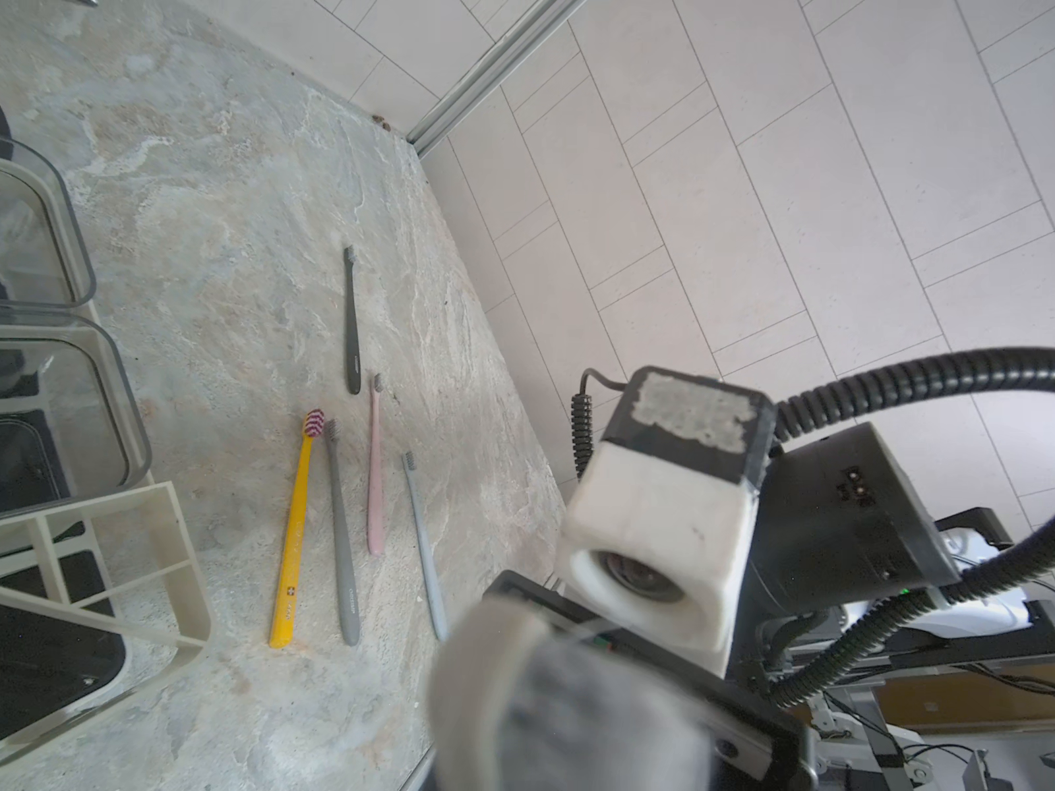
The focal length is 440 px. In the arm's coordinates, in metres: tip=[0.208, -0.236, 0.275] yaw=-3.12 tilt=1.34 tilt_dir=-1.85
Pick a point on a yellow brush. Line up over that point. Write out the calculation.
Yellow brush: at (289, 572)
Spot straight below the gripper: (86, 757)
Error right in the picture: about 0.068 m
Error up in the picture: about 0.110 m
Picture right, in the arm's axes = (cos(yaw), sin(yaw)) = (cos(-3.12), sin(-3.12)) = (-1.000, -0.022)
Picture up, in the arm's axes = (-sin(yaw), cos(yaw)) = (0.022, -1.000)
Move = error right * picture right + error up * picture up = 0.068 * (-1.000, -0.022) + 0.110 * (0.022, -1.000) = (-0.066, -0.111) m
Goal = tip + move = (0.208, -0.236) + (-0.066, -0.111) = (0.142, -0.347) m
Distance to move = sqrt((-0.066)^2 + (-0.111)^2) = 0.129 m
Lined up to begin with (within 0.02 m)? 0.129 >= 0.02, so no
